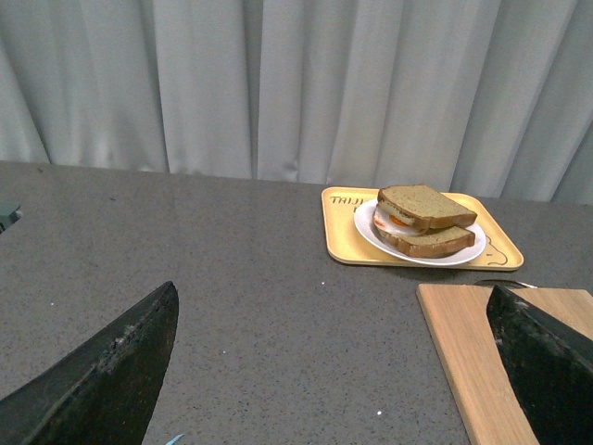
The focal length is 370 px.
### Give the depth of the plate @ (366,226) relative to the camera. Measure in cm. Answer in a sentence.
Relative to the camera, the plate @ (366,226) sits at a depth of 58.5 cm.

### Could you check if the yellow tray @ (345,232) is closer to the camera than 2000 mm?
yes

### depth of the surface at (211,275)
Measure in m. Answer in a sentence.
Along the camera's viewing axis, the surface at (211,275) is 0.511 m out.

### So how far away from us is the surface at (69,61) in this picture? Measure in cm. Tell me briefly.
The surface at (69,61) sits 65.3 cm from the camera.

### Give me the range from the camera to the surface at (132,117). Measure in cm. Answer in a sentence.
From the viewpoint of this photo, the surface at (132,117) is 69.9 cm away.

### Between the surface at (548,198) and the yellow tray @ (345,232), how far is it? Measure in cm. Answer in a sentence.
The vector from the yellow tray @ (345,232) to the surface at (548,198) has a length of 47.7 cm.

